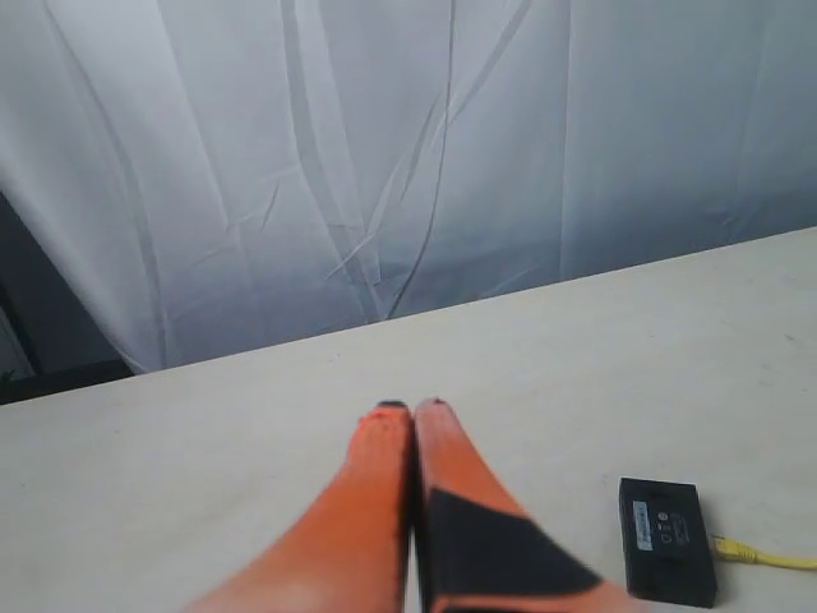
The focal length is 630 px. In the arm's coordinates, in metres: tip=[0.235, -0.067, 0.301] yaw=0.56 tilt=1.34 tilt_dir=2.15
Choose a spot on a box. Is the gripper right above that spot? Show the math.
Box: at (664, 538)
Spot straight below the gripper: below the picture
Error right in the picture ≈ 0.158 m
Error up in the picture ≈ 0.181 m
Picture right, in the arm's axes = (cos(yaw), sin(yaw)) = (cos(0.56), sin(0.56)) = (0.847, 0.531)
Picture up, in the arm's axes = (-sin(yaw), cos(yaw)) = (-0.531, 0.847)
Move = error right · picture right + error up · picture up = 0.158 · (0.847, 0.531) + 0.181 · (-0.531, 0.847) = (0.038, 0.237) m
Target = tip + move = (0.235, -0.067) + (0.038, 0.237) = (0.273, 0.170) m
Length of the move = √(0.038² + 0.237²) = 0.240 m
Lined up (within 0.02 m)? 0.240 ≥ 0.02, so no
